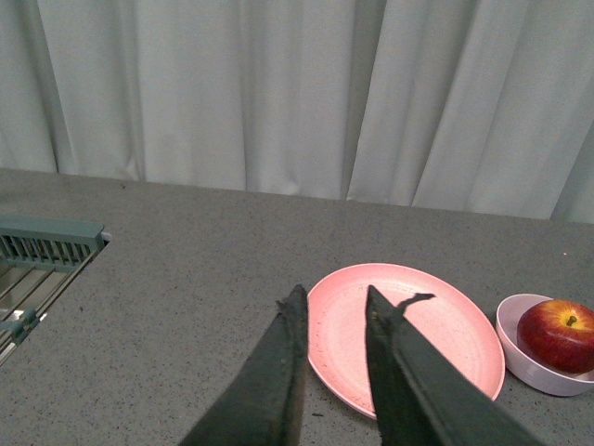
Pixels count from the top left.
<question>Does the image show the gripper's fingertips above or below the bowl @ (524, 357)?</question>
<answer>above</answer>
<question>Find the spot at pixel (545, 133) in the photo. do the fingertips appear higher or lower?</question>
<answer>lower</answer>
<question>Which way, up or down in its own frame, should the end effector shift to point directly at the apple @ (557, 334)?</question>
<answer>down</answer>
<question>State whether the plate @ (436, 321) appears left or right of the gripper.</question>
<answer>right</answer>
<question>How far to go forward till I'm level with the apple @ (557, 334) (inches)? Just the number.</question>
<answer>7.7</answer>
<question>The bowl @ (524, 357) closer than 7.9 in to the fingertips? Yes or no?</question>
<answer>no</answer>
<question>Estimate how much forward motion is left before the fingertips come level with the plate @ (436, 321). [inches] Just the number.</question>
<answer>10.6</answer>
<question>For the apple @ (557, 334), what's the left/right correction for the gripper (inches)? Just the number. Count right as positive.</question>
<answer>10.3</answer>
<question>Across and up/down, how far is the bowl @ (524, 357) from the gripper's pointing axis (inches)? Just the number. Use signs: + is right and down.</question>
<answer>9.0, 9.5</answer>
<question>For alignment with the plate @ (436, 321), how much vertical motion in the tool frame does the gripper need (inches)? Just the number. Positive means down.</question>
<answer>10.6</answer>
